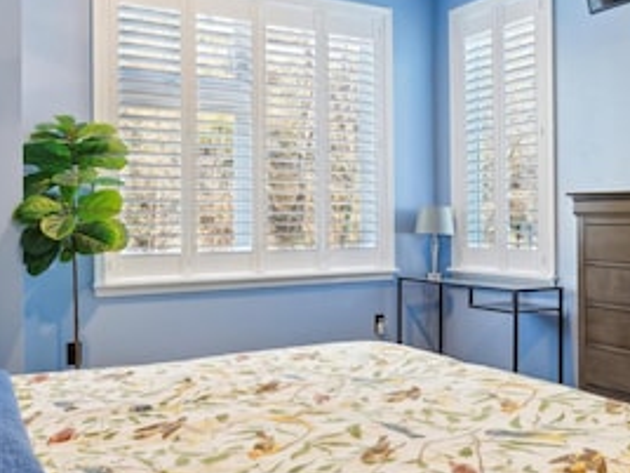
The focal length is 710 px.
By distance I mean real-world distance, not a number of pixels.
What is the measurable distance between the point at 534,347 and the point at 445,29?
226 centimetres

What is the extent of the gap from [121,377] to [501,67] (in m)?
3.32

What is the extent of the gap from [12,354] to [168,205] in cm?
124

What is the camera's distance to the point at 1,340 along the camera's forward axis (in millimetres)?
3182

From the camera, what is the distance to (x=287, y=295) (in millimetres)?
4456

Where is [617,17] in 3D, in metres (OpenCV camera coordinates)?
(1.61, -1.16, 3.77)

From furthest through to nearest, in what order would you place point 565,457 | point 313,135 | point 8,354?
point 313,135, point 8,354, point 565,457

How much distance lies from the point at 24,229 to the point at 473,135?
2.87 metres

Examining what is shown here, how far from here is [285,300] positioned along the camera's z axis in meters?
4.44

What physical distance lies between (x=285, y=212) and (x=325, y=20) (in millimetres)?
1297

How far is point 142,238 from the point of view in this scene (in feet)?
13.1

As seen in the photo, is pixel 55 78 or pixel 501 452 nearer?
pixel 501 452

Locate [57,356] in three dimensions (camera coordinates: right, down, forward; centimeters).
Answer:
(-138, 64, 375)

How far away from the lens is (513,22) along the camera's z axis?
4399 mm

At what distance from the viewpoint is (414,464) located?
1338 mm

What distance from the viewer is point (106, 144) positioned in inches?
136

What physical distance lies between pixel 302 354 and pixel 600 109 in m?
2.45

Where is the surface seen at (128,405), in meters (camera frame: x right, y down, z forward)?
(-0.48, 0.43, 1.79)

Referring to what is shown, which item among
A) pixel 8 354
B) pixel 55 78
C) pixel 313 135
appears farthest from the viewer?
pixel 313 135

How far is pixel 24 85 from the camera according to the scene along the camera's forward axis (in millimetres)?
3687

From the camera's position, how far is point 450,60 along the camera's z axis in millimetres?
4884

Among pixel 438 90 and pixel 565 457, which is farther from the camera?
pixel 438 90
